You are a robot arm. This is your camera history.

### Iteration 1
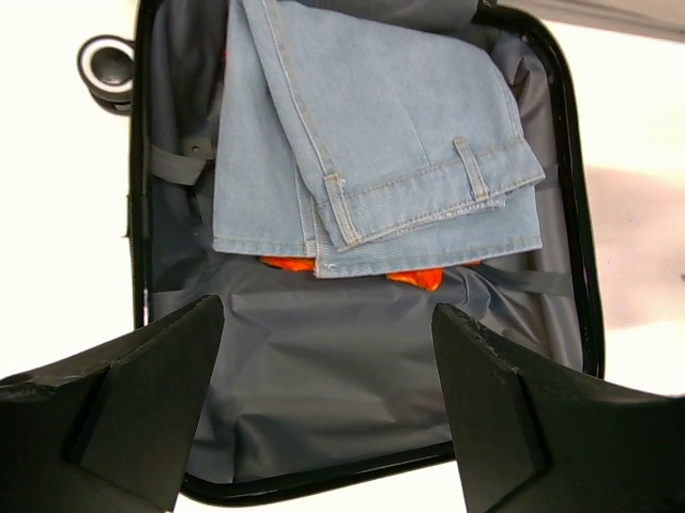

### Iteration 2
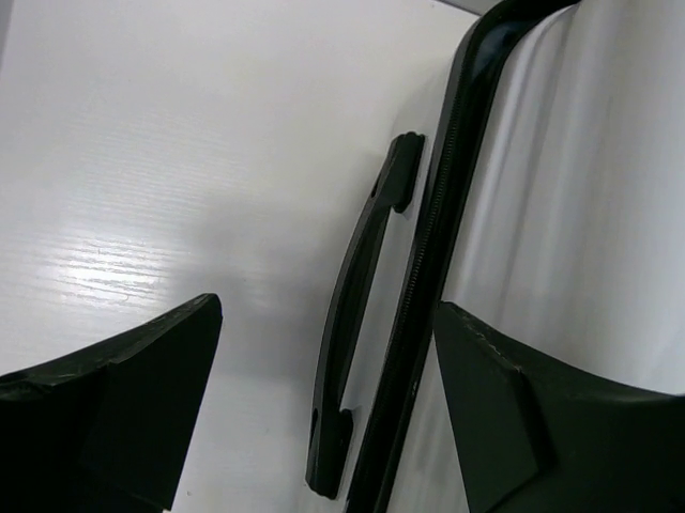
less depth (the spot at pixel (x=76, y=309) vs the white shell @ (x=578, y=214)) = the white shell @ (x=578, y=214)
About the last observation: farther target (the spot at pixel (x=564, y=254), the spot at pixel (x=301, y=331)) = the spot at pixel (x=301, y=331)
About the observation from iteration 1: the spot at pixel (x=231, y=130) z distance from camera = 0.317 meters

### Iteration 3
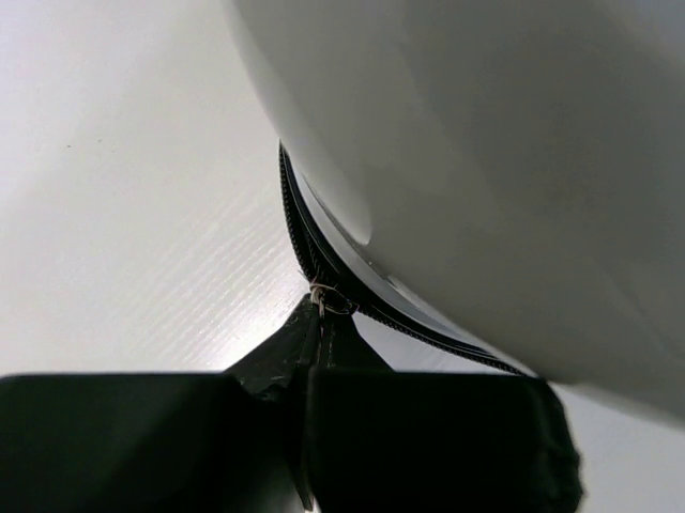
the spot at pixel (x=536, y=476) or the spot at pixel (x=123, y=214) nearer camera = the spot at pixel (x=536, y=476)
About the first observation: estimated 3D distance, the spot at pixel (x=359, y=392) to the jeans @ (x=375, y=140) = 0.233 meters
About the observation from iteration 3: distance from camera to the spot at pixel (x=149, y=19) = 0.261 meters
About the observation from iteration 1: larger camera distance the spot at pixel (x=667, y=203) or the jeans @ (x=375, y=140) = the spot at pixel (x=667, y=203)
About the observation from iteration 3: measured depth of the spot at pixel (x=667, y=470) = 0.241 meters
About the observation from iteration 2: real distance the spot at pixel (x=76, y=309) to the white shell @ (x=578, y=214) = 0.278 meters
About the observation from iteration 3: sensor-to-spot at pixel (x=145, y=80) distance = 0.260 meters
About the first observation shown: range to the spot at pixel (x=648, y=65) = 0.661 meters
